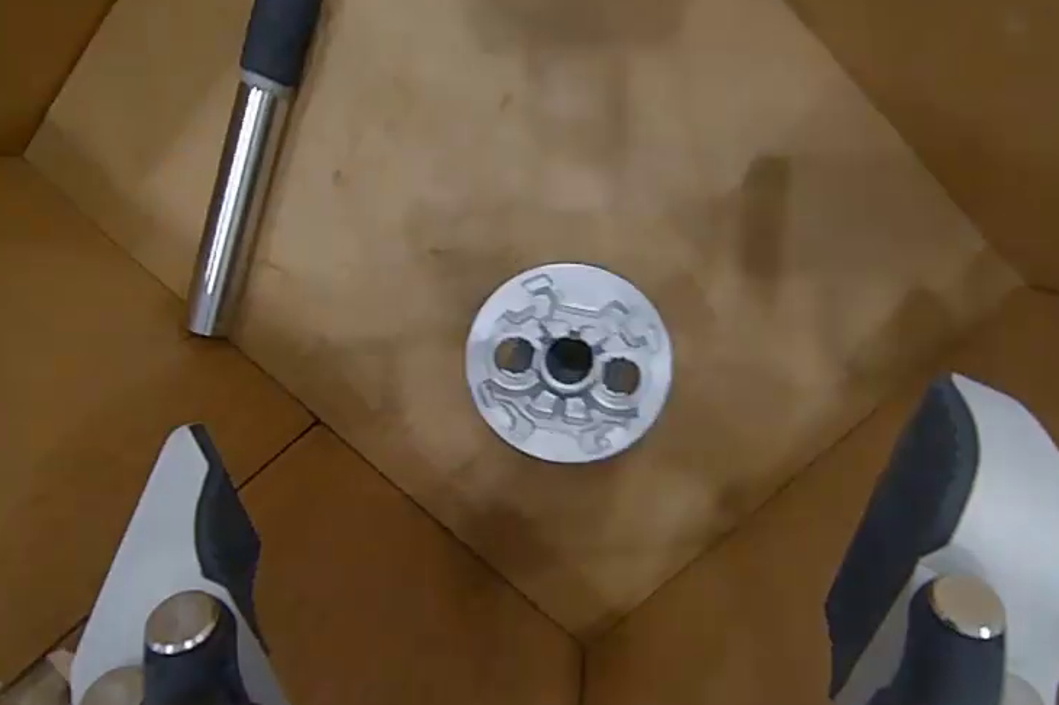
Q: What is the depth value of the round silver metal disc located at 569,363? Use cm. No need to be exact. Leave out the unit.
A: 25
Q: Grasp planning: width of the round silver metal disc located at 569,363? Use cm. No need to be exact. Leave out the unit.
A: 7
